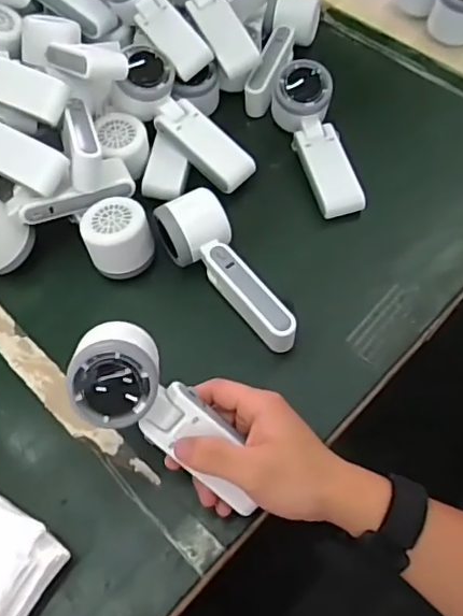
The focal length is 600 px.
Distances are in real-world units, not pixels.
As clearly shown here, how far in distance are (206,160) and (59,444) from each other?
0.931 feet

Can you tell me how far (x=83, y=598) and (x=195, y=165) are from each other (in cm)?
37.7

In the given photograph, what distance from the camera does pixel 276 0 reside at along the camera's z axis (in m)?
0.64

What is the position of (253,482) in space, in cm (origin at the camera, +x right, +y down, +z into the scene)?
(1.4, 11.0, 38.9)

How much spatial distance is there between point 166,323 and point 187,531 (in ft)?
0.60

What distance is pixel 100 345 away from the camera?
0.38 metres

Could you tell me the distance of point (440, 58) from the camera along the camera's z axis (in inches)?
26.40

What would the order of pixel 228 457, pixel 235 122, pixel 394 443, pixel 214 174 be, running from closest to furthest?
pixel 228 457, pixel 214 174, pixel 235 122, pixel 394 443

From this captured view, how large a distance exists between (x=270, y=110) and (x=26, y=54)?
0.26 meters

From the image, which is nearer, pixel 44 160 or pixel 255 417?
pixel 255 417

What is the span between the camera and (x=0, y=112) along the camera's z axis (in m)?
0.55

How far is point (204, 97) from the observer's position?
602mm

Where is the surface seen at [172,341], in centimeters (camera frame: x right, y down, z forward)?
(-5.4, 3.0, 55.1)

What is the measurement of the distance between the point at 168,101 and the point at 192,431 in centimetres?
33.2

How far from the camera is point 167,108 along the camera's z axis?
0.57m

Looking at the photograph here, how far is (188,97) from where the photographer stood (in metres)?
0.59

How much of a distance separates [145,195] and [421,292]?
274 mm

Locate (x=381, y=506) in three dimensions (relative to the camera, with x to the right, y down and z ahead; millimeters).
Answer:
(98, 129, 401)

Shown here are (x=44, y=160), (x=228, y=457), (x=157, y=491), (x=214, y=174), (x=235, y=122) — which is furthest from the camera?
(x=235, y=122)

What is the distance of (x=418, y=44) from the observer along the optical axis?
2.251ft

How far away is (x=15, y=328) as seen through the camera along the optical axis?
1.749ft

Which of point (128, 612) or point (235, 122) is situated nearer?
point (128, 612)

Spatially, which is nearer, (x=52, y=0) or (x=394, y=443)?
(x=52, y=0)
